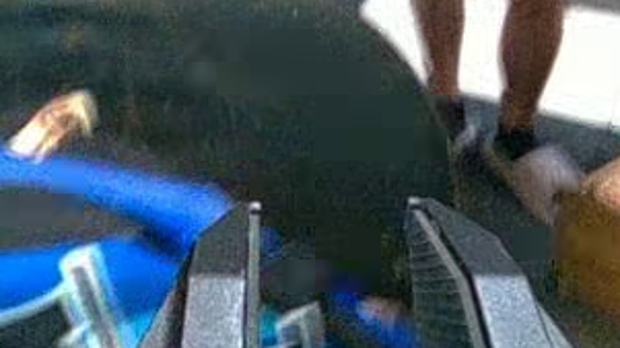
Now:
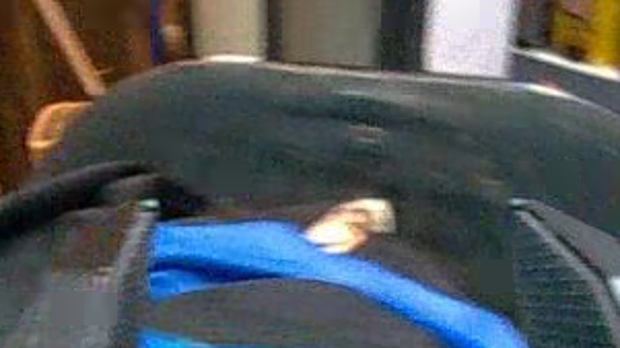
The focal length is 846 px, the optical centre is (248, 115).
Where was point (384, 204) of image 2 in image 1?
[94, 105]
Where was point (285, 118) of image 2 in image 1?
out of view
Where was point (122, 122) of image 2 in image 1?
out of view
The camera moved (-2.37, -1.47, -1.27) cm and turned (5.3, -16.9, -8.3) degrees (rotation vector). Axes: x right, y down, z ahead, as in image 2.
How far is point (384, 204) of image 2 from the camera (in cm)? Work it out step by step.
Same point in image 1: (94, 105)
Lens distortion: small
With the camera's turn undone = (94, 105) rotated by (-5.3, 16.9, 8.3) degrees = (342, 180)
Shift in x = 342 − 384 = -42 px
Pixels from centre = 342 − 248 = 94 px
Depth = (focal length × move right − pixels from centre × move ahead) / shift = (846 × (-2.37) − 94 × (-1.27)) / (-42) = (-2005.02 − (-119.38)) / (-42) = -1885.64 / (-42) = 44.9 cm
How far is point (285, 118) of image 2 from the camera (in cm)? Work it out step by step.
Same point in image 1: out of view, so can't triangulate
Estimated depth ≈ 48.4 cm
